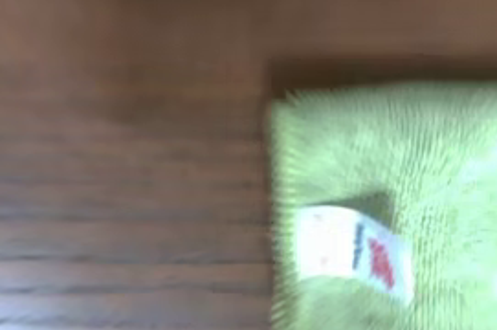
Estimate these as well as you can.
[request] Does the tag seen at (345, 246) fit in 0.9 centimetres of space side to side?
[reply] No
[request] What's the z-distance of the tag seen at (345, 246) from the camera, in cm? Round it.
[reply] 19 centimetres
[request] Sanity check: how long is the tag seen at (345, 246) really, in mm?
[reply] 40 millimetres
